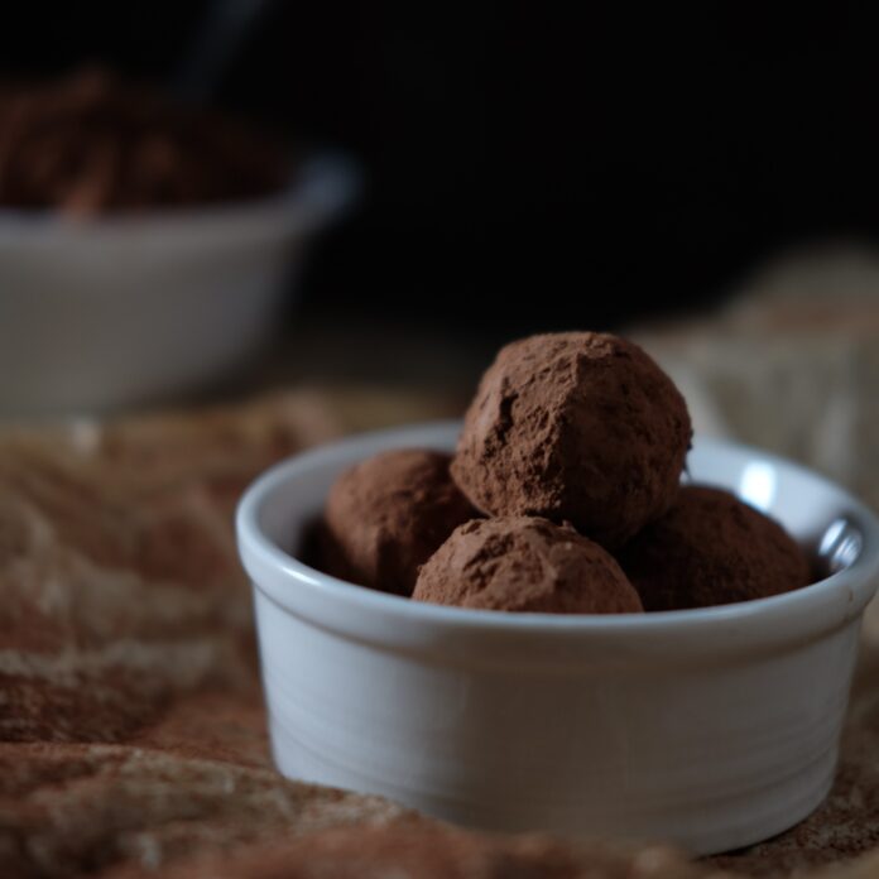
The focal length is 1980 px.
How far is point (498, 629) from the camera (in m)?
0.244
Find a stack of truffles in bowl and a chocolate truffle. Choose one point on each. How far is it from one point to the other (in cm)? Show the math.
Stack of truffles in bowl: pixel (558, 499), depth ~ 26.5 cm
Chocolate truffle: pixel (574, 436), depth ~ 26.3 cm
Gap in the image plane ~ 0.9 cm
Depth gap = 26.5 - 26.3 = 0.2 cm
Total distance = sqrt(gap in the image plane**2 + depth gap**2) = sqrt(0.9**2 + 0.2**2) = 0.9 cm
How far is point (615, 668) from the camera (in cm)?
24.6
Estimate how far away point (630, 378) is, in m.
0.269
